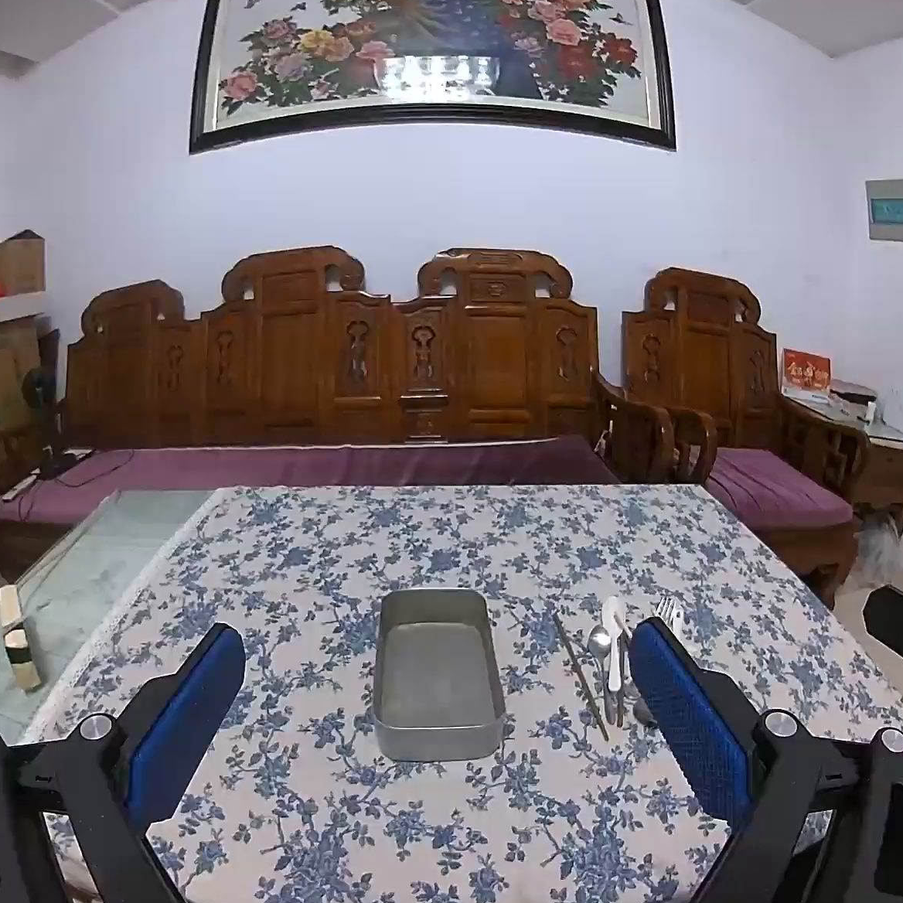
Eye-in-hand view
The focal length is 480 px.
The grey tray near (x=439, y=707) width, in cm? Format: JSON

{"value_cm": 13.4}

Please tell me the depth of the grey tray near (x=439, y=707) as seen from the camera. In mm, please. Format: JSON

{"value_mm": 457}

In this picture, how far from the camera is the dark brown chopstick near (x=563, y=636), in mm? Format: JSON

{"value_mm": 555}

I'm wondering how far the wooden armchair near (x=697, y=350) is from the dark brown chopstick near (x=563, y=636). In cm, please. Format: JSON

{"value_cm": 143.1}

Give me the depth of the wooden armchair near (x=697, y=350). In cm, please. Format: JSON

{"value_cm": 151.1}

